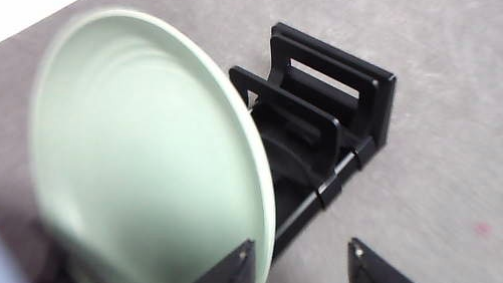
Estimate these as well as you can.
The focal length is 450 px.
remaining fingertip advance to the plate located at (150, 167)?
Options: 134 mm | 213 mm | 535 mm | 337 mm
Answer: 134 mm
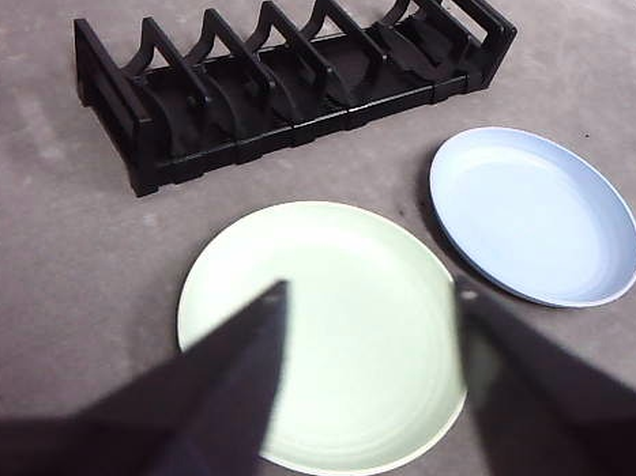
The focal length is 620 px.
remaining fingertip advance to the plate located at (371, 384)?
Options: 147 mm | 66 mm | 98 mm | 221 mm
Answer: 221 mm
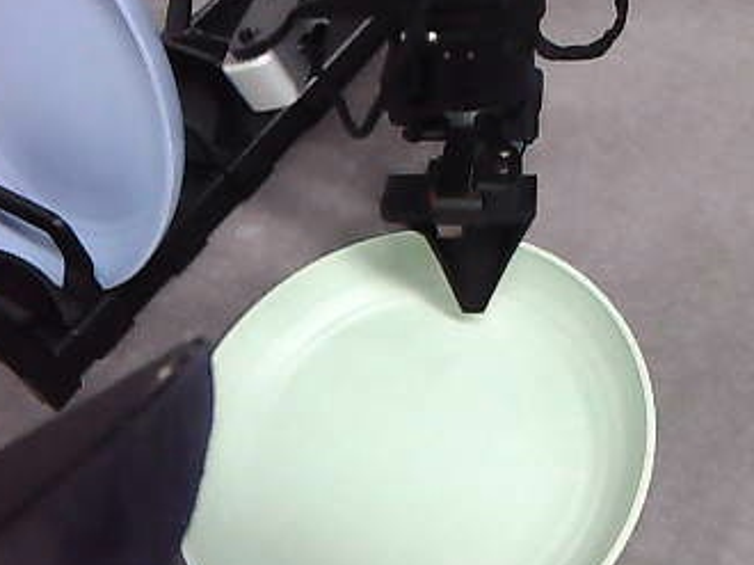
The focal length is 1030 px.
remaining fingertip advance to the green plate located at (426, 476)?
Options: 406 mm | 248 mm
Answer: 248 mm
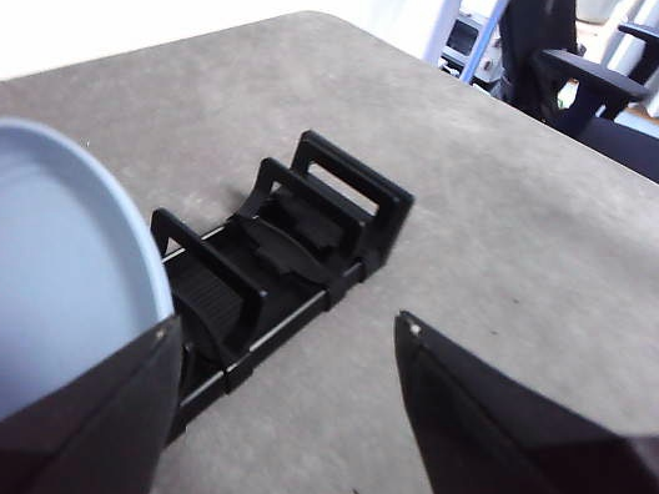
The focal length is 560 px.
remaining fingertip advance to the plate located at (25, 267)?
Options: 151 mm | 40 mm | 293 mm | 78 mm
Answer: 151 mm
